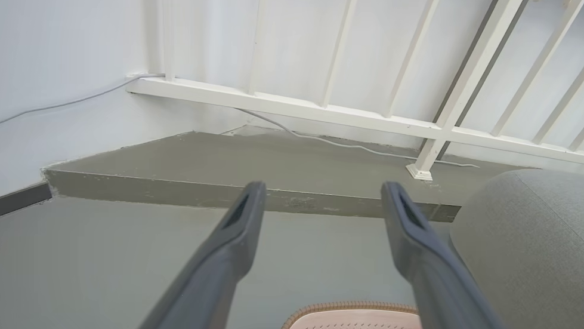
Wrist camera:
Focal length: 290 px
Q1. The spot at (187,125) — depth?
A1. Depth: 34.8 in.

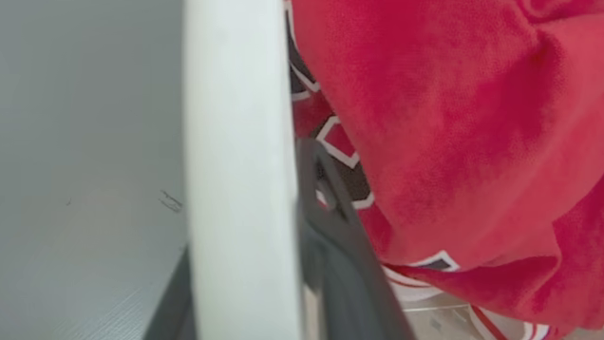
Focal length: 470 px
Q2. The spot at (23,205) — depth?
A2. Depth: 9.0 in.

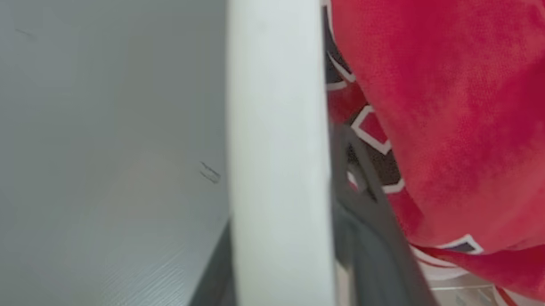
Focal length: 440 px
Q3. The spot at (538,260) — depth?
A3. Depth: 6.0 in.

